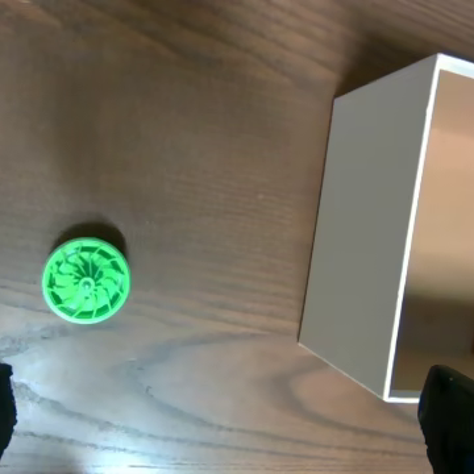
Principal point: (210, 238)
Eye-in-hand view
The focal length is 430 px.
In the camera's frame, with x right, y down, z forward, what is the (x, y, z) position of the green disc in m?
(-0.074, 0.018, 0.253)
